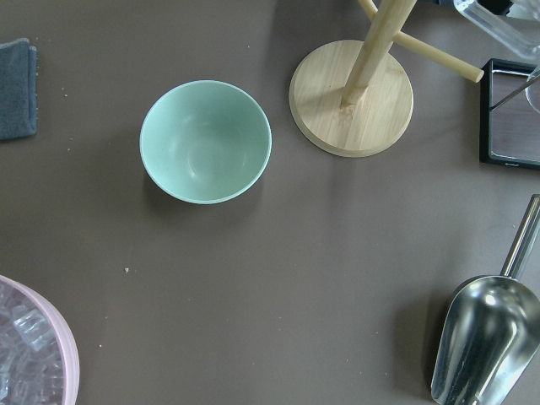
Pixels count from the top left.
To be in the horizontal centre of the wrist-camera image, the metal scoop near [490, 341] would need to be nudged to the left.
The horizontal direction the metal scoop near [490, 341] must move in the image to reach the pale green bowl near [207, 135] is left.
Vertical direction in the photo, the pale green bowl near [207, 135] to the metal scoop near [490, 341]: down.
